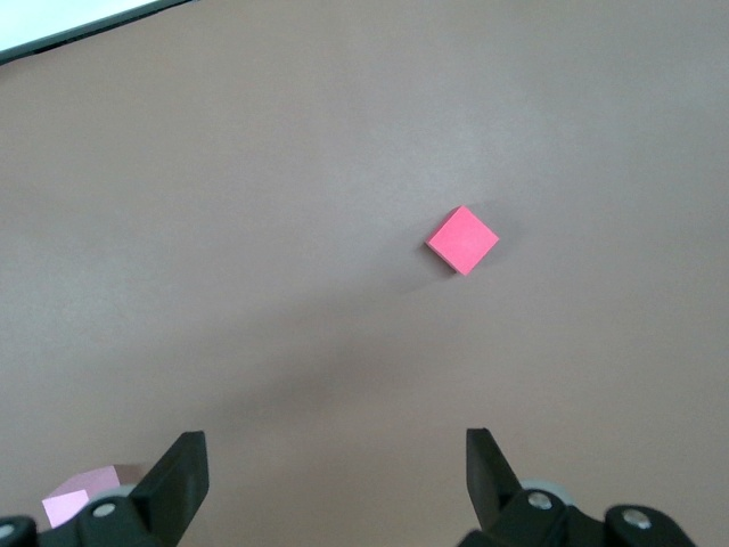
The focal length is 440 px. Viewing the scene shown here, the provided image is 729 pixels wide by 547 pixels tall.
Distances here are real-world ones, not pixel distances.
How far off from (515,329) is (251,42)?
50.3 centimetres

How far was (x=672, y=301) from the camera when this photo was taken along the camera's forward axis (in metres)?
0.566

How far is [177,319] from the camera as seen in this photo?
59.5 centimetres

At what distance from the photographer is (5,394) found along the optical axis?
614 mm

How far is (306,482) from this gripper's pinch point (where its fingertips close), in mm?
504

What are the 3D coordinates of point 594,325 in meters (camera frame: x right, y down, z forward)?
(0.297, 0.065, 0.573)

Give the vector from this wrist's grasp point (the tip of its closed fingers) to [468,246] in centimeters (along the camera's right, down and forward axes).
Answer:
(12.8, -9.3, 34.7)

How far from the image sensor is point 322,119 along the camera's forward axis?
56.2cm

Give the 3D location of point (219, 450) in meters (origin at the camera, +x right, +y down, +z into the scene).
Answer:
(-0.206, 0.244, 0.609)

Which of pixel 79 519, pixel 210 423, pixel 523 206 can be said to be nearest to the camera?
pixel 79 519

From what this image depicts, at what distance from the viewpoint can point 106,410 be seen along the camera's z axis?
610 millimetres

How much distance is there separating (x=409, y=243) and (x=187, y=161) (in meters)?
0.309

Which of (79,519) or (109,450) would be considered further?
(109,450)

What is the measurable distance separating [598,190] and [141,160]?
1.946ft

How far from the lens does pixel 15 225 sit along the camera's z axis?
0.591 m

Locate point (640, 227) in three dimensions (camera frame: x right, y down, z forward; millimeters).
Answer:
(350, -61, 560)

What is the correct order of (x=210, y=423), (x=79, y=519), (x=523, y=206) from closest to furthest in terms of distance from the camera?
1. (x=79, y=519)
2. (x=523, y=206)
3. (x=210, y=423)

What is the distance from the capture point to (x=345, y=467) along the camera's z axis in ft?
1.982

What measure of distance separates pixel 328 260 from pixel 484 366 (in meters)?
0.249

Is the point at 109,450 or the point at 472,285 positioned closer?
the point at 472,285

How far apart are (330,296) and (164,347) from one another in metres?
0.239

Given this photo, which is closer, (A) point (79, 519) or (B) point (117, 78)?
(A) point (79, 519)

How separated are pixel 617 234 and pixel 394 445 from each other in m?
0.403

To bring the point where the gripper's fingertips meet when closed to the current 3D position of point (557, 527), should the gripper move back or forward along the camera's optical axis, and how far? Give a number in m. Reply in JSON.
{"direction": "back", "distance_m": 0.068}

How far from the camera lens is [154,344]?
0.599m

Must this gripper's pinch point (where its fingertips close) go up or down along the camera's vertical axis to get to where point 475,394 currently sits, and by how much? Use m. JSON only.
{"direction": "down", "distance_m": 0.100}

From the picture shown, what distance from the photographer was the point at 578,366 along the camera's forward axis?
0.579 meters
